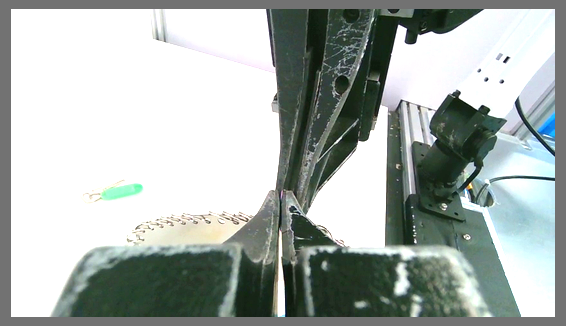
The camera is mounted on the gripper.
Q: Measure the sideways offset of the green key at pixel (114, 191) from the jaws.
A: 8.5 inches to the left
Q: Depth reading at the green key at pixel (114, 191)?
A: about 13.8 inches
